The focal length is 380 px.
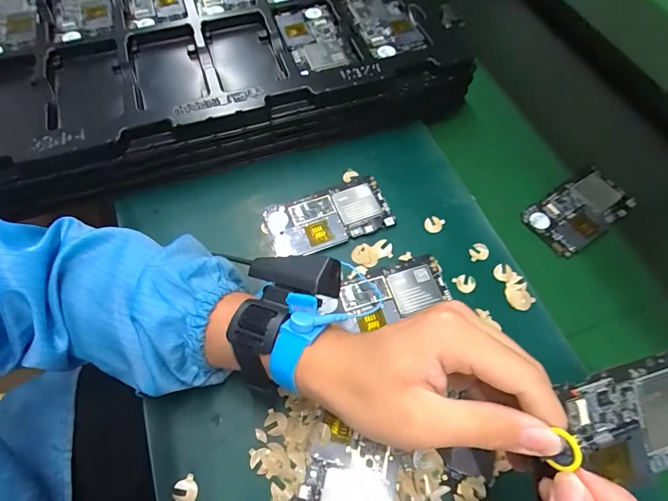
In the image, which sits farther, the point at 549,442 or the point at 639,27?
the point at 639,27

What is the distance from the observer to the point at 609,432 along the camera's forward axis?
215 mm

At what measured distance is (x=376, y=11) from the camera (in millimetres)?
475

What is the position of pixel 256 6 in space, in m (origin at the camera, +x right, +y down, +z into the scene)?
(-0.097, -0.305, 0.481)

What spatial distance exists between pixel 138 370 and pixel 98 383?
0.806 feet

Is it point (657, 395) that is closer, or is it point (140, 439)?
point (657, 395)

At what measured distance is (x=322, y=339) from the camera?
0.818ft

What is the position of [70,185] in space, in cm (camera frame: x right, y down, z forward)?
(-26.0, -6.4, 37.9)

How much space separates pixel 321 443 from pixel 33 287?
237 millimetres

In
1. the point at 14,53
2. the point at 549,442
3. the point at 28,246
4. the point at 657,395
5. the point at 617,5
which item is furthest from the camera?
the point at 617,5

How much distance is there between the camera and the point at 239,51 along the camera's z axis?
465mm

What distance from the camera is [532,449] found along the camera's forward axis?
0.623 ft

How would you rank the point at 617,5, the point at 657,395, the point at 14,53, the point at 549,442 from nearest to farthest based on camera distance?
the point at 549,442, the point at 657,395, the point at 14,53, the point at 617,5

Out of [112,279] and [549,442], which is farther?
[112,279]

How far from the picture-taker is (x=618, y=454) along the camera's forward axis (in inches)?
8.47

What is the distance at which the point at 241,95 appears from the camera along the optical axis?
39.3 centimetres

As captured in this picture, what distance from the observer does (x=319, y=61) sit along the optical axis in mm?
425

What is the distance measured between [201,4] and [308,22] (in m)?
0.141

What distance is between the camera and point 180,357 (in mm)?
267

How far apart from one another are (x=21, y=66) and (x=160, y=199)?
20.4 centimetres

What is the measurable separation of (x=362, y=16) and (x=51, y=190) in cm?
39.6

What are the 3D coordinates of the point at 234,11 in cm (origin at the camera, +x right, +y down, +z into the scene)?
(-12.3, -29.5, 47.4)

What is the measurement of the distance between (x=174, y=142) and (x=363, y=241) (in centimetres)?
21.2
